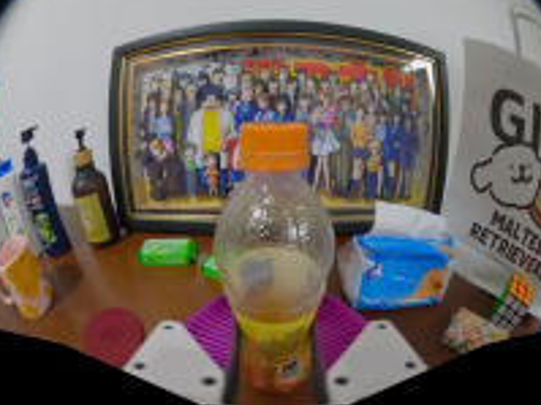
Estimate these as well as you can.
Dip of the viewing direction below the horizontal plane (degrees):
25
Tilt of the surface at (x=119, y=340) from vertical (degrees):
89
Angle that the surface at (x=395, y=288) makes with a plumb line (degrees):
20
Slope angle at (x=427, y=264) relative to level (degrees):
88
